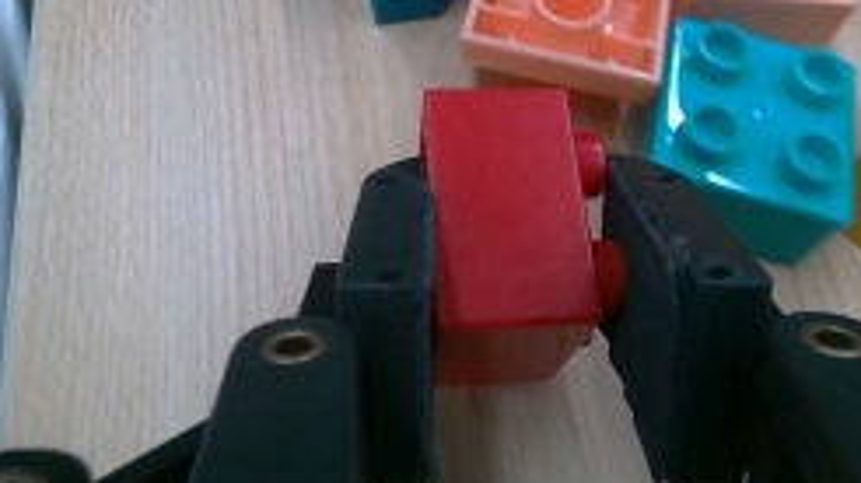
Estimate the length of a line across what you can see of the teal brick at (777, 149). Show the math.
Real size ≈ 3.1 cm
Edge pixels: (651, 115), (850, 170)
Size in pixels = √((850 - 651)² + (170 - 115)²) = 206 px
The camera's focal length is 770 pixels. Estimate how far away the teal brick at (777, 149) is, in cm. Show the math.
Distance = focal length · real size / size in pixels = 770 · 3.1 / 206 = 11.6 cm
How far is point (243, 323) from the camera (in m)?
0.12
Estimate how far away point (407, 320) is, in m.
0.07
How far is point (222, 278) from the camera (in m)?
0.12
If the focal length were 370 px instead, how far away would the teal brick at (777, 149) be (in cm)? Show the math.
Distance = focal length · real size / size in pixels = 370 · 3.1 / 206 = 5.6 cm
